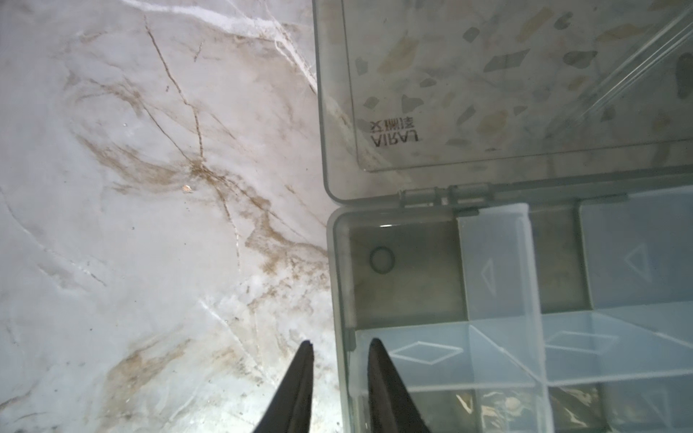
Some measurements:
> Guess how far pixel (180, 407) is from the lens. Round it.
15 cm
> Camera-to-pixel (578, 200) range? Round it.
15 cm
> What's the distance from my viewpoint to pixel (210, 82)? Round it.
16 cm
> How far apart, point to point, are pixel (338, 414) and pixel (361, 120)? Round it.
17 cm
> Depth reading at pixel (361, 120)? Round it.
16 cm
> Q: distance between pixel (428, 310) and pixel (619, 97)? Round it.
17 cm
